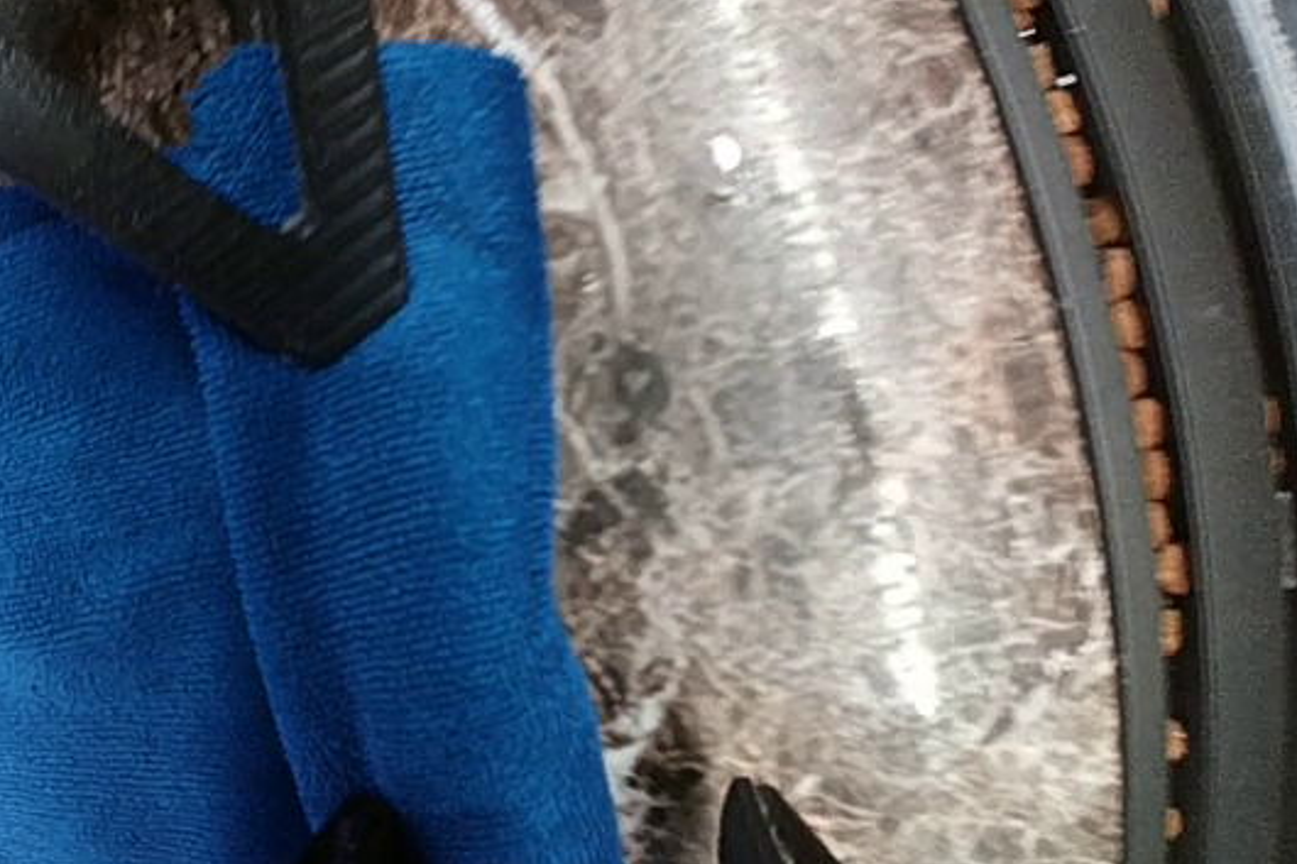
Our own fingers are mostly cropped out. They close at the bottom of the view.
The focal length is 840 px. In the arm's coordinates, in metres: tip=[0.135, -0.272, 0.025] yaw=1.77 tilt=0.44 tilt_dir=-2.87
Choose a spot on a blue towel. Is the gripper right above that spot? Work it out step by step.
Blue towel: pixel (140, 591)
Where the gripper would land: (562, 829)
Offset right in the picture ≈ -0.057 m
Offset up in the picture ≈ 0.028 m
Picture right, in the arm's axes = (cos(yaw), sin(yaw)) = (cos(1.77), sin(1.77)) = (-0.198, 0.980)
Picture up, in the arm's axes = (-sin(yaw), cos(yaw)) = (-0.980, -0.198)
Move = offset right × picture right + offset up × picture up = -0.057 × (-0.198, 0.980) + 0.028 × (-0.980, -0.198) = (-0.016, -0.061) m
Goal = tip + move = (0.135, -0.272) + (-0.016, -0.061) = (0.119, -0.333) m
Distance to move = √((-0.016)² + (-0.061)²) = 0.063 m
Lined up (within 0.02 m)? 0.063 ≥ 0.02, so no
